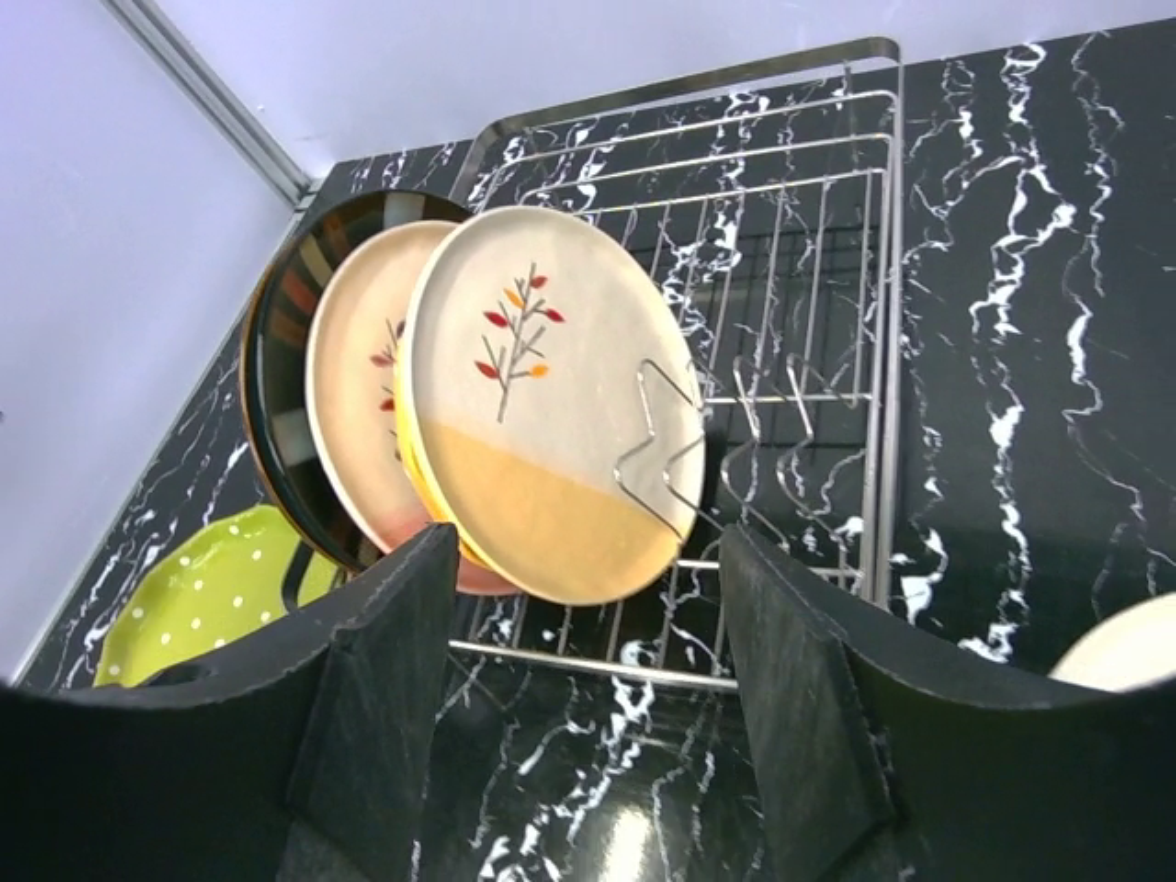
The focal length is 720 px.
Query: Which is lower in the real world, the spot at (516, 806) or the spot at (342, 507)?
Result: The spot at (516, 806) is lower.
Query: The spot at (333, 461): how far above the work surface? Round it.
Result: It's 17 cm up.
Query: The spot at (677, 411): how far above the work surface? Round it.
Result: Its height is 5 cm.
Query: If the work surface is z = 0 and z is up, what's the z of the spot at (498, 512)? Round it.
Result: It's 13 cm up.
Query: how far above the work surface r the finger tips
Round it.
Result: I'd estimate 26 cm.
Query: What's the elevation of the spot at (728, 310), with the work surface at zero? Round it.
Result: It's 0 cm up.
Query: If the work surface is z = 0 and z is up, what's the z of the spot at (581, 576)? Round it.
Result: It's 8 cm up.
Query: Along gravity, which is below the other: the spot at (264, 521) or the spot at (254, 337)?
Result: The spot at (264, 521) is lower.
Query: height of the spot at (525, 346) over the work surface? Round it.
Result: Its height is 15 cm.
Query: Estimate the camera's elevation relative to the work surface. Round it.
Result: It's 39 cm up.
